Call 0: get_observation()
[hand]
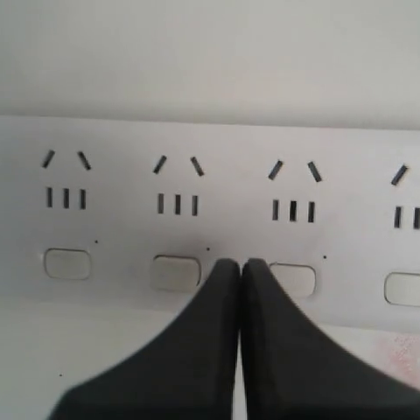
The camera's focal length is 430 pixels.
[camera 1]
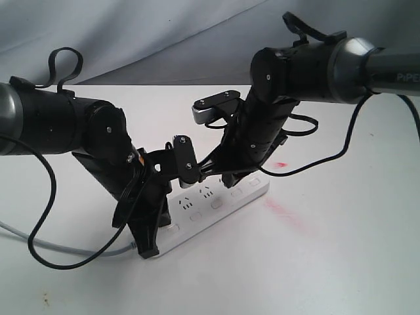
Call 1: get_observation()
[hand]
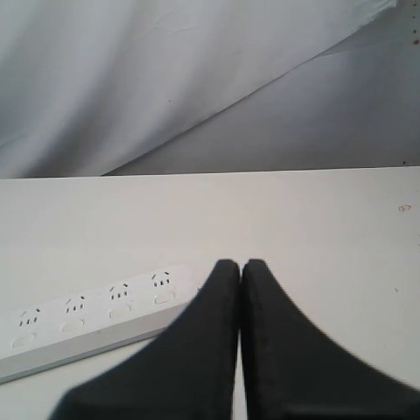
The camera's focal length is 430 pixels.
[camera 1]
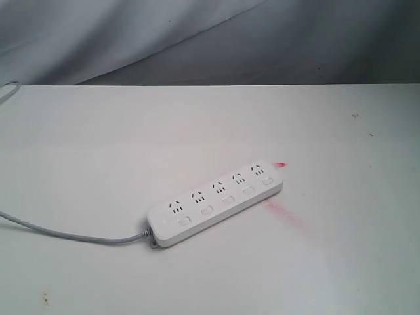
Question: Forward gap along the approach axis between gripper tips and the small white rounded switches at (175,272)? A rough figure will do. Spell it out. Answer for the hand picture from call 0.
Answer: Four centimetres

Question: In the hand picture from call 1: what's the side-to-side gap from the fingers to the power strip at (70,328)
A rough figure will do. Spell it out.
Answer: Left fifteen centimetres

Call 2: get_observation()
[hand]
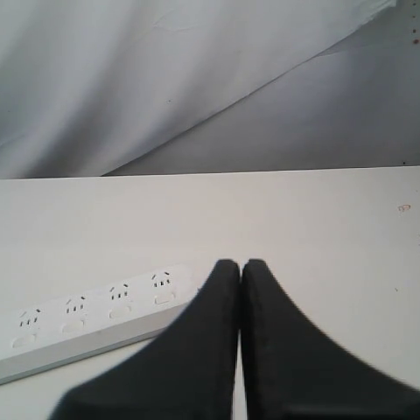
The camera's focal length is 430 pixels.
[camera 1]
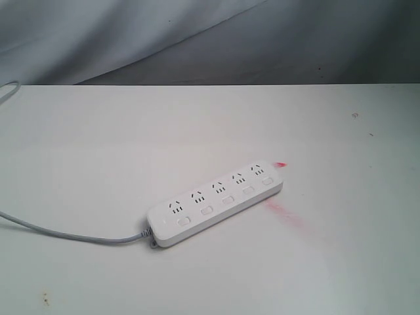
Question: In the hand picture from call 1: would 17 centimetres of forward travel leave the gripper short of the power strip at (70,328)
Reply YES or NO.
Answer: YES

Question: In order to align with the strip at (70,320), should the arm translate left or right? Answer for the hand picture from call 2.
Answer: Left

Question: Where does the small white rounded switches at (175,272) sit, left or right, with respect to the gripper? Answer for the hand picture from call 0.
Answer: Left

